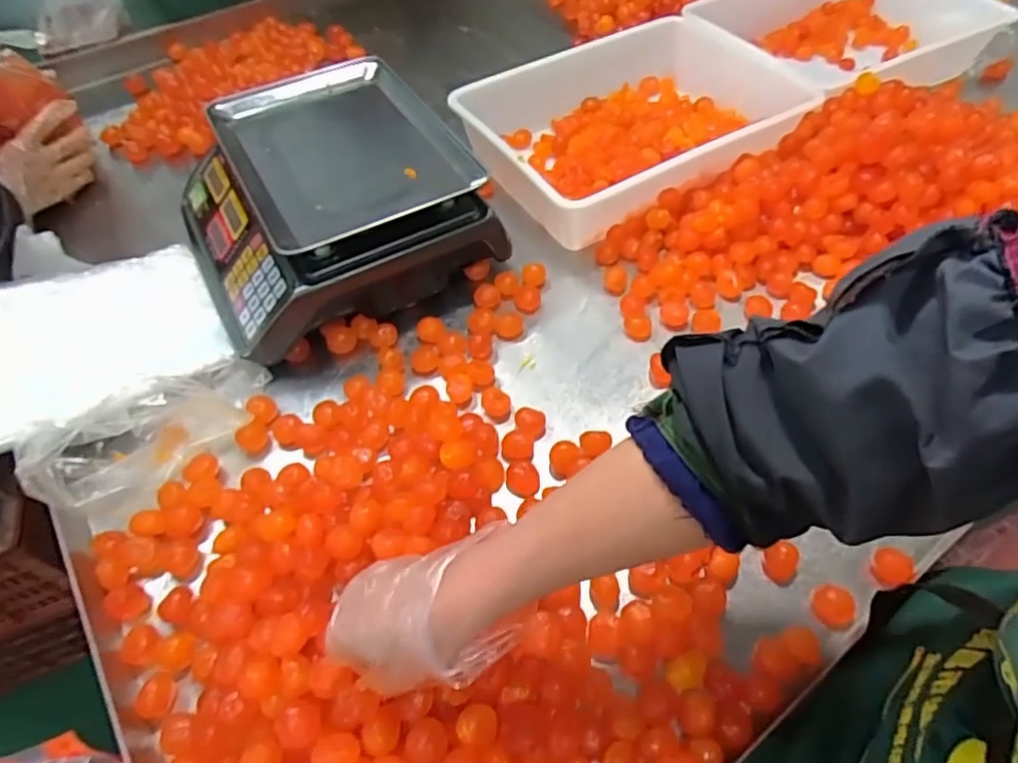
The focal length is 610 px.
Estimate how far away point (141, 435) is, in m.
0.538
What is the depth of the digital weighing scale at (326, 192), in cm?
74.3
